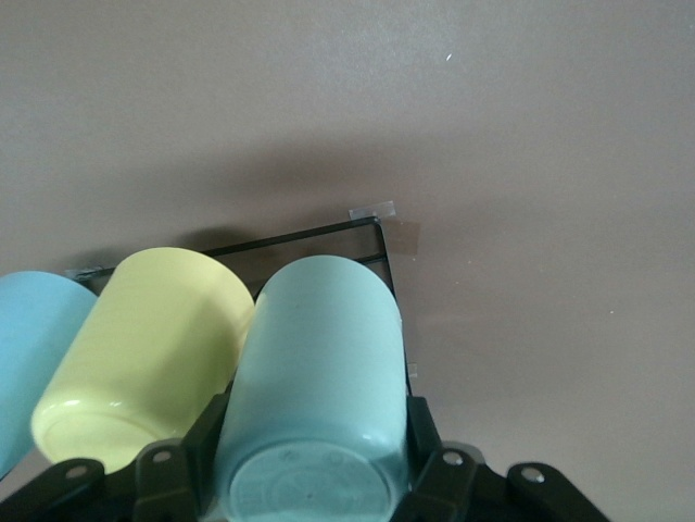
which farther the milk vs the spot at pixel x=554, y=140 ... milk not found
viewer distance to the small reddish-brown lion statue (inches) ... can't see any small reddish-brown lion statue
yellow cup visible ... yes
